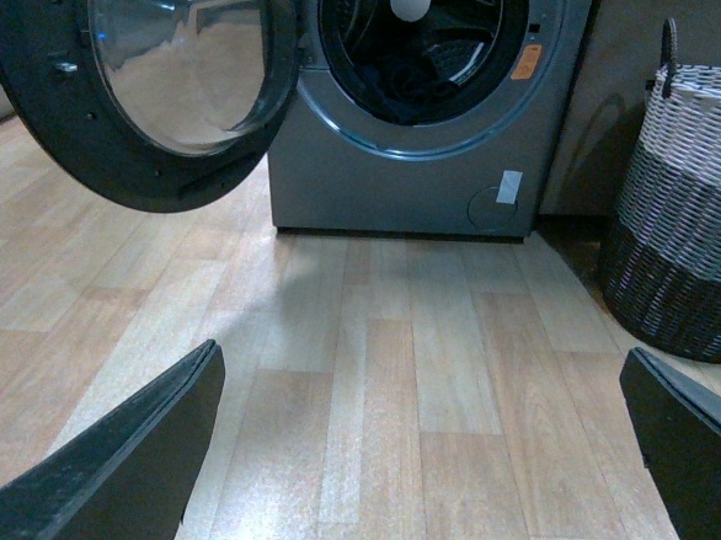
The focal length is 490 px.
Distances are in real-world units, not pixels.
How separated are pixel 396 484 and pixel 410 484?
1.9 cm

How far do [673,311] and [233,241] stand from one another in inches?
36.12

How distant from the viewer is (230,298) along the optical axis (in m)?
0.98

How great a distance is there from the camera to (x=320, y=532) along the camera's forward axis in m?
0.61

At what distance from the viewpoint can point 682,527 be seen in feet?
0.28

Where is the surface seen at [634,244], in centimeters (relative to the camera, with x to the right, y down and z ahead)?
(51.3, -4.8, 90.3)

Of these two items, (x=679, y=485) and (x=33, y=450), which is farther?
(x=33, y=450)

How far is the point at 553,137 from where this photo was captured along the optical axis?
3.306ft

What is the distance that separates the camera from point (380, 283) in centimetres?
104.0

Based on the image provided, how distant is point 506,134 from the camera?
3.302ft

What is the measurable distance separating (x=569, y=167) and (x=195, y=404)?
44.05 inches

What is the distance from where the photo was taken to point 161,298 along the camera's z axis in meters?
0.97

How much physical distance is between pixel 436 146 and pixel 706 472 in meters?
1.00

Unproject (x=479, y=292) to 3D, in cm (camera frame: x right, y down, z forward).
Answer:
(25.0, 4.7, 103.1)

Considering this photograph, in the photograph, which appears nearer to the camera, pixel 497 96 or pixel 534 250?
pixel 497 96

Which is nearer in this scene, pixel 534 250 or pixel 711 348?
pixel 711 348

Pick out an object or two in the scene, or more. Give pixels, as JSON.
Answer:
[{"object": "open door", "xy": [163, 78]}, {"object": "washing machine", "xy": [399, 177]}]

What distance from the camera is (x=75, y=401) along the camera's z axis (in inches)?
29.90
